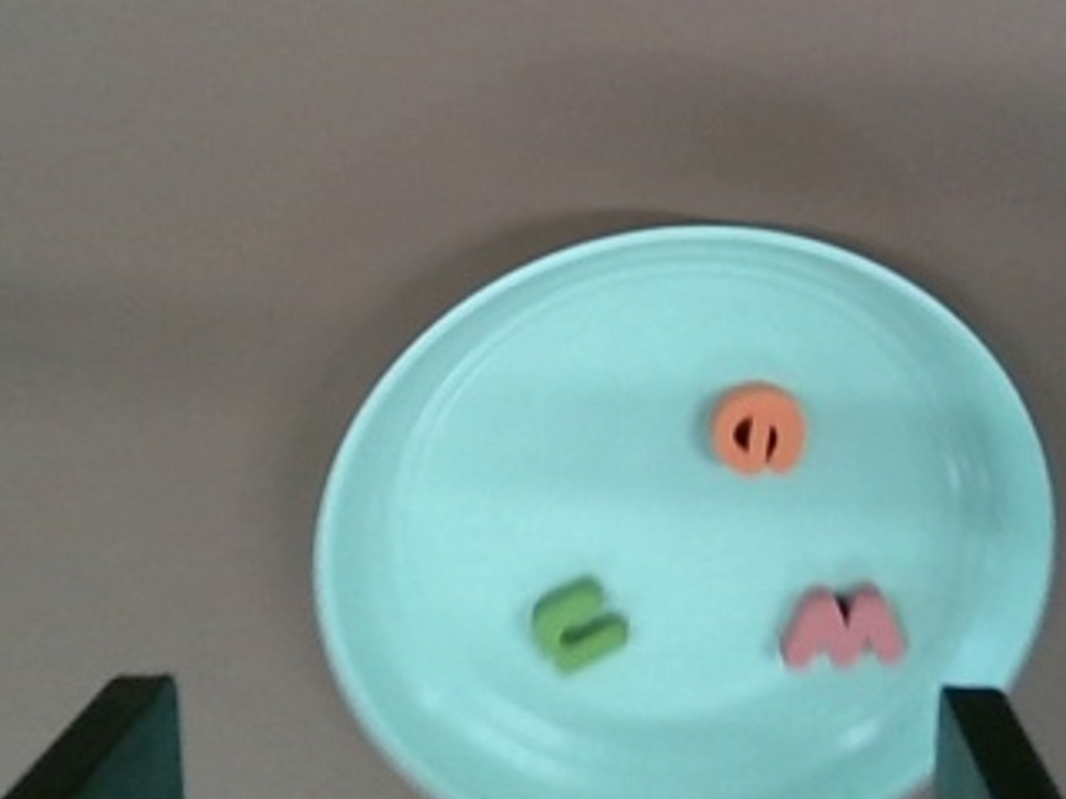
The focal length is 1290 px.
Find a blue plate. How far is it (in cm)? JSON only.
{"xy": [524, 457], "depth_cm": 35.4}
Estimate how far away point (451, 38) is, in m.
0.322
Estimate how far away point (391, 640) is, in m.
0.358
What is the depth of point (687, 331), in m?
0.346
